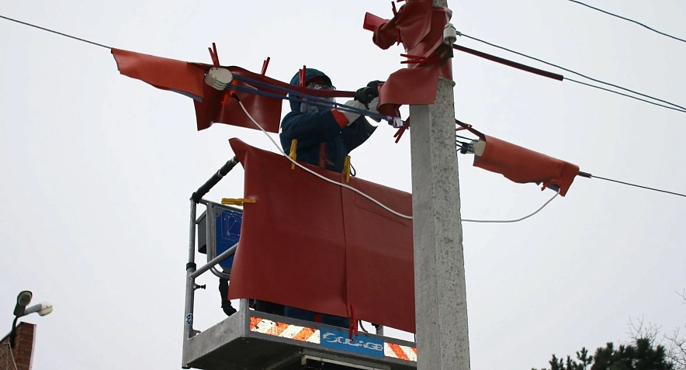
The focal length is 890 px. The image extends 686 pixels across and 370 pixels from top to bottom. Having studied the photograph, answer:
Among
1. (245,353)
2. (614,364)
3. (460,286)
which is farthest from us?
(614,364)

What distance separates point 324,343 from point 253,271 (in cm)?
82

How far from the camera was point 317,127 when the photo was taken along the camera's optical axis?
7656mm

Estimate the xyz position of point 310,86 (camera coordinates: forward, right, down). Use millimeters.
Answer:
(8312, -300, -919)

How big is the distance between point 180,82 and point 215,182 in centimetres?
166

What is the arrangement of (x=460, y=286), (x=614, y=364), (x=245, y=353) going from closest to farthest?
(x=460, y=286) < (x=245, y=353) < (x=614, y=364)

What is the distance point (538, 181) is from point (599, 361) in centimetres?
1721

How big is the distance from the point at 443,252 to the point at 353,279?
1808mm

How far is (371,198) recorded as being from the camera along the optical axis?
7.64 meters

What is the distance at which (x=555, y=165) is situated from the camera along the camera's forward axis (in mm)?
8047

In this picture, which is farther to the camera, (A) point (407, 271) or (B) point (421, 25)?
(A) point (407, 271)

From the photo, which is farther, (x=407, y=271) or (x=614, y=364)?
(x=614, y=364)

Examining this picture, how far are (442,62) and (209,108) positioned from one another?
2034 millimetres

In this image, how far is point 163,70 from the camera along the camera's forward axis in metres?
6.74

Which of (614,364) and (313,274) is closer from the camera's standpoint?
(313,274)

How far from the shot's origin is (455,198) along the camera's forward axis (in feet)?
20.6

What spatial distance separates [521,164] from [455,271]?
2188mm

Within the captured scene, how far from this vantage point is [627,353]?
23.4 m

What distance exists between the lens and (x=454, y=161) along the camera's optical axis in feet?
21.0

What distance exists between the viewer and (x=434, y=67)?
22.1ft

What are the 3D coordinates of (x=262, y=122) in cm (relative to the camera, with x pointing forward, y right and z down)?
(774, -70, -54)

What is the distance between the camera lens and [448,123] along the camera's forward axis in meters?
6.58

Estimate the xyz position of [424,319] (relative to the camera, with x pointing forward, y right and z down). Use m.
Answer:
(5.87, 0.54, 0.88)
